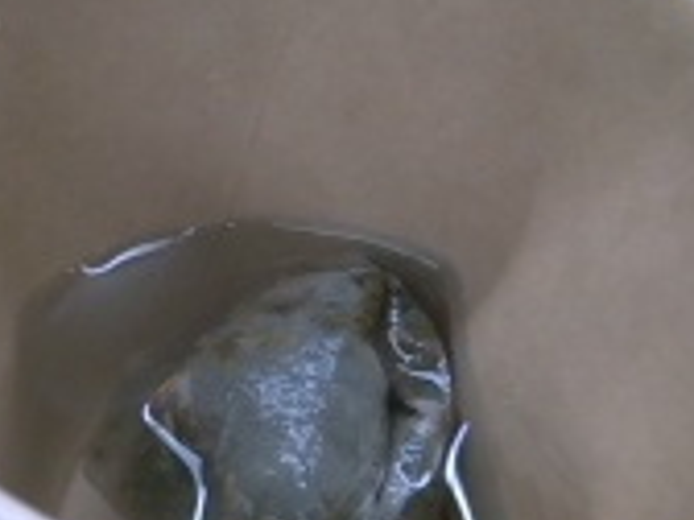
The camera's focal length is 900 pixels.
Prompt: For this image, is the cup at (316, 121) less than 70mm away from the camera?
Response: No.

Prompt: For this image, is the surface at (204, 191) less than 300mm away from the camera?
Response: Yes.

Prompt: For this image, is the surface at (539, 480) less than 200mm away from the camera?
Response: Yes.

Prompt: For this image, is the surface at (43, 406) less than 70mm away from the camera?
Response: No.

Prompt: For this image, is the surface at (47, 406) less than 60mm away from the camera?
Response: No.

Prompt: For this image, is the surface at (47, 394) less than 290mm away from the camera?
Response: Yes.

